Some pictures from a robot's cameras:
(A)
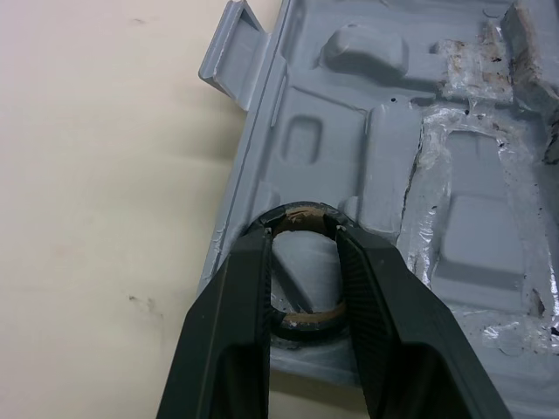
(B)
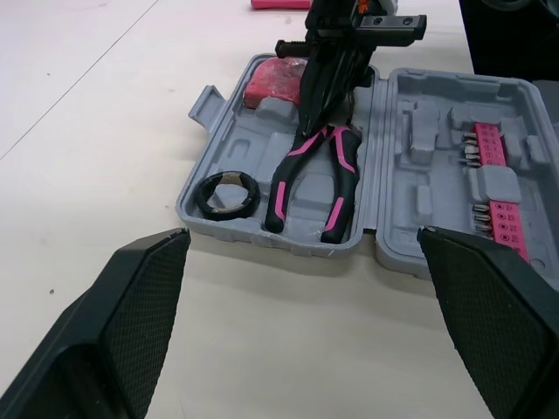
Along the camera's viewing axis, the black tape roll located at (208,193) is 241 millimeters out.
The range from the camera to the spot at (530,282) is 63 millimeters.
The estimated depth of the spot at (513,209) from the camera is 208 millimeters.
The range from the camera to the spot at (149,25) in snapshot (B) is 433 millimeters.
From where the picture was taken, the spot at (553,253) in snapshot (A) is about 110 millimeters away.
